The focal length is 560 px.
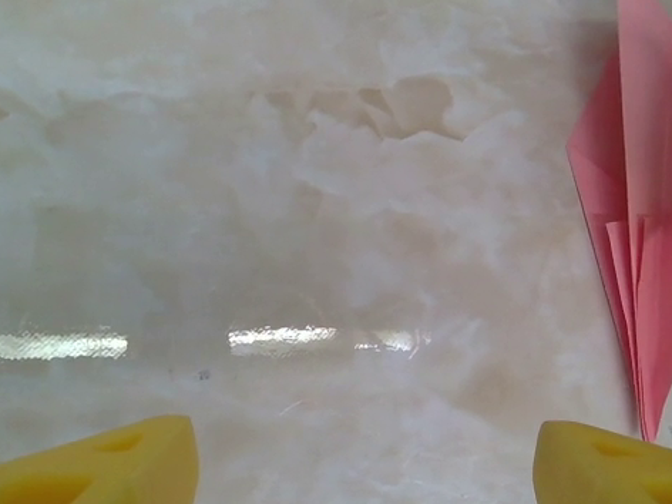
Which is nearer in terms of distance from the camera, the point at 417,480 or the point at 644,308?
the point at 417,480

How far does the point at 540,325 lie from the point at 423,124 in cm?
9.4

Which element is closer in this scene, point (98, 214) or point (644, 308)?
point (98, 214)

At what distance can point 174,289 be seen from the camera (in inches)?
7.53

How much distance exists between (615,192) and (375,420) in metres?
0.146

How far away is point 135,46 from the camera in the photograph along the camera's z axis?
199mm

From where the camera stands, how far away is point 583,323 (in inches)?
9.00

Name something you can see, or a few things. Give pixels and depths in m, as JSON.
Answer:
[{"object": "paper plane", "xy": [657, 165], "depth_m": 0.246}]

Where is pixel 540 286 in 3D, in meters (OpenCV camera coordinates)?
(0.084, 0.014, 0.226)

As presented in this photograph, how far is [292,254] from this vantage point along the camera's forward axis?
0.203 m

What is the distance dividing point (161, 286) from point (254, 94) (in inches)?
3.03

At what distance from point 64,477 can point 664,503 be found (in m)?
0.076

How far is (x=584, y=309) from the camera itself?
0.230 m

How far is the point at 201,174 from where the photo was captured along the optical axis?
199mm

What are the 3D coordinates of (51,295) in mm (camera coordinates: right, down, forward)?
(-90, 14, 182)

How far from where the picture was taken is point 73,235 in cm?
18.6

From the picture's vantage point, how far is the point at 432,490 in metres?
0.204

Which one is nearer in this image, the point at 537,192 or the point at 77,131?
the point at 77,131
